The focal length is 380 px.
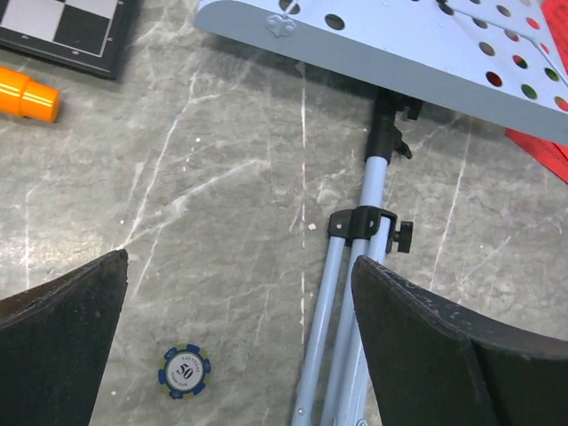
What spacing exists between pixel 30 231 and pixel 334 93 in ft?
0.987

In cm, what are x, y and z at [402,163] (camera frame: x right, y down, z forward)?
(12.3, -5.1, 41.0)

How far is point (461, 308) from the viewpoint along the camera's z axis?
9.8 centimetres

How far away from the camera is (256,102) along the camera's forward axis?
1.177ft

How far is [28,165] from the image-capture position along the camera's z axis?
0.273 metres

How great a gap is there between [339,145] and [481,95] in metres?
0.126

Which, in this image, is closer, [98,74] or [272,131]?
[98,74]

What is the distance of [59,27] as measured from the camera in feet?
0.926

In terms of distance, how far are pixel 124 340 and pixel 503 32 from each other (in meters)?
0.495

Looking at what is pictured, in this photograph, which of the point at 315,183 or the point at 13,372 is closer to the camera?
the point at 13,372

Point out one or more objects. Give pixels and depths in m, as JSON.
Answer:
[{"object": "music stand", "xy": [369, 190], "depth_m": 0.351}]

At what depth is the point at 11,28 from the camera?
0.268 metres

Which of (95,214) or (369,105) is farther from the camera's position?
(369,105)

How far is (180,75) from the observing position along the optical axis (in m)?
0.335

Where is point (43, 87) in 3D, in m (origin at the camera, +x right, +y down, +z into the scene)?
(-0.175, -0.092, 0.265)

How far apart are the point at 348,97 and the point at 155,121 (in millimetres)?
198

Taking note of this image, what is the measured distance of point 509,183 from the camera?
465mm

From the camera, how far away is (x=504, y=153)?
1.549ft
